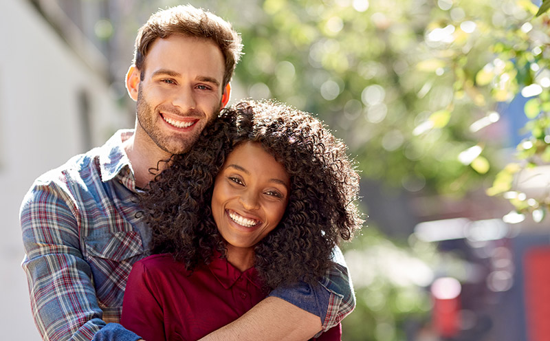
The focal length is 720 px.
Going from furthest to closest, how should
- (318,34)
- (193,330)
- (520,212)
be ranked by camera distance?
(318,34), (520,212), (193,330)

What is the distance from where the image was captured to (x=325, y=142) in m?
2.56

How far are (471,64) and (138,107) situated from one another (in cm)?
378

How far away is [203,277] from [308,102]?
647 centimetres

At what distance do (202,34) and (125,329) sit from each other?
1160 mm

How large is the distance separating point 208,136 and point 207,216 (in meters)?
0.29

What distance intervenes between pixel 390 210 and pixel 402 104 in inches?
194

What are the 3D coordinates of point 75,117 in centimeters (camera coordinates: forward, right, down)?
(870, -242, -64)

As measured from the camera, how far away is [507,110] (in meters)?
11.0

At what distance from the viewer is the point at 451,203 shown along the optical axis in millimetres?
17828

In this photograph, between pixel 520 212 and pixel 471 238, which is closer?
pixel 520 212

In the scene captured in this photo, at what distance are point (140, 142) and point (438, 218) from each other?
17.1 m

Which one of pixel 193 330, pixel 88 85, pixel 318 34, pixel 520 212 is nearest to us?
pixel 193 330

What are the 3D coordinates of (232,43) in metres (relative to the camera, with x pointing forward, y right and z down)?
(2.87, -0.17, -0.51)

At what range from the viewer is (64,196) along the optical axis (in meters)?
2.51

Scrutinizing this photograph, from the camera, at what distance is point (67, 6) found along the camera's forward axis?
10.2m

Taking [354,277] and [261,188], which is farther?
[354,277]

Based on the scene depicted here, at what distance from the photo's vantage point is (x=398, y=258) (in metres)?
9.01

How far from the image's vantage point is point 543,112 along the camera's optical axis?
10.0 ft

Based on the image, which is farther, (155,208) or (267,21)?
(267,21)

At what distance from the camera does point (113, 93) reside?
1029 centimetres

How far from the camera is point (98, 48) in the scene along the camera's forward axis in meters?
11.7

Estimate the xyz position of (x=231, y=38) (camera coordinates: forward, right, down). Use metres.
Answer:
(2.88, -0.18, -0.53)
